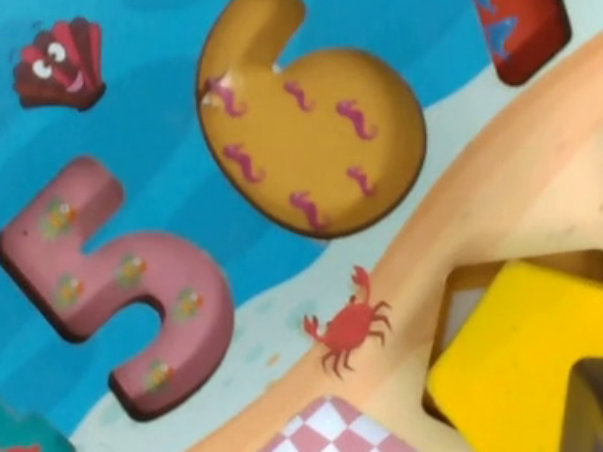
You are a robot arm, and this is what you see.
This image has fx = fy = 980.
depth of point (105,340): 0.147 m
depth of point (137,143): 0.141 m
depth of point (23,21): 0.137 m
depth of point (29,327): 0.146 m
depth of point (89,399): 0.148 m
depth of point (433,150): 0.142 m
